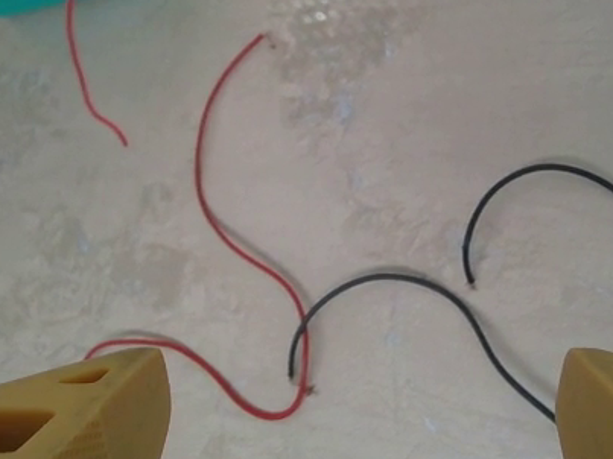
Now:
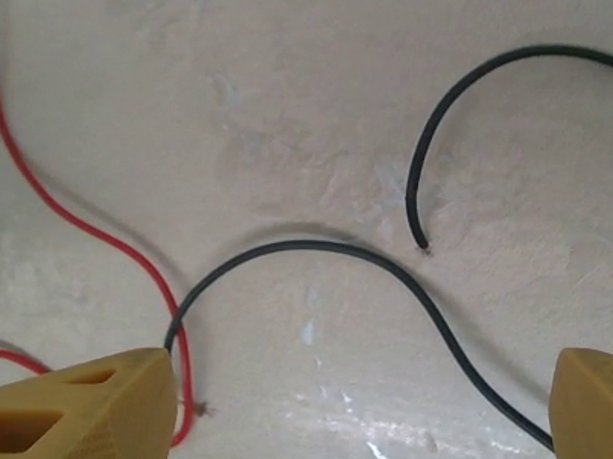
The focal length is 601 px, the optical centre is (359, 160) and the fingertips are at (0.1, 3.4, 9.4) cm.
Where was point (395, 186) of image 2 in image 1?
[456, 244]
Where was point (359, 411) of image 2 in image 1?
[419, 394]
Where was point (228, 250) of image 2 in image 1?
[342, 280]
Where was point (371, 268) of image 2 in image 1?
[437, 296]
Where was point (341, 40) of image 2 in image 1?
[431, 154]
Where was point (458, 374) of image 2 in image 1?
[489, 370]
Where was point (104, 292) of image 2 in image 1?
[252, 306]
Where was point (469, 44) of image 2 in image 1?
[508, 161]
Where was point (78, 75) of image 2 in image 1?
[257, 164]
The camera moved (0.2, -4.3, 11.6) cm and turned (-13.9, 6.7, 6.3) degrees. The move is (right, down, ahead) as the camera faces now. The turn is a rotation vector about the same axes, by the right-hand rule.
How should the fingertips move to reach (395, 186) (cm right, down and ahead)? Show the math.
Match in image 1: (456, 244)
Lens distortion: small
Without the rotation = (456, 244) rotated by (13.9, -6.7, -6.3) degrees = (385, 90)
Disparity in y = 90 - 186 = -96 px
Pixels from centre = 90 - 160 = -70 px
Depth = (focal length * move down - pixels from centre * move ahead) / disparity = (601 * (-4.3) - (-70) * 11.6) / (-96) = (-2584.3 - (-812)) / (-96) = -1772.3 / (-96) = 18.5 cm
Right of the camera = (x - centre x) * depth / focal length = (395 - 359) * 18.5 / 601 = 1.1 cm
Down from the camera = (y - centre y) * depth / focal length = (186 - 160) * 18.5 / 601 = 0.8 cm
Offset = (right, down, depth) - fingertips = (1.1, 0.8, 18.5) - (0.1, 3.4, 9.4) = (1.0, -2.6, 9.1) cm
Between the fingers? no
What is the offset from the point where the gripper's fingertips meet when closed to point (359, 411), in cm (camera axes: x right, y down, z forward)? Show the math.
Match in image 1: (419, 394)
Lens distortion: small
Without the rotation = (419, 394) rotated by (13.9, -6.7, -6.3) degrees = (363, 233)
Disparity in y = 233 - 411 = -178 px
Pixels from centre = 233 - 160 = 73 px
Depth = (focal length * move down - pixels from centre * move ahead) / disparity = (601 * (-4.3) - 73 * 11.6) / (-178) = (-2584.3 - 846.8) / (-178) = -3431.1 / (-178) = 19.3 cm
Right of the camera = (x - centre x) * depth / focal length = (359 - 359) * 19.3 / 601 = 0.0 cm
Down from the camera = (y - centre y) * depth / focal length = (411 - 160) * 19.3 / 601 = 8.1 cm
Offset = (right, down, depth) - fingertips = (0.0, 8.1, 19.3) - (0.1, 3.4, 9.4) = (-0.1, 4.7, 9.9) cm
Between the fingers? no
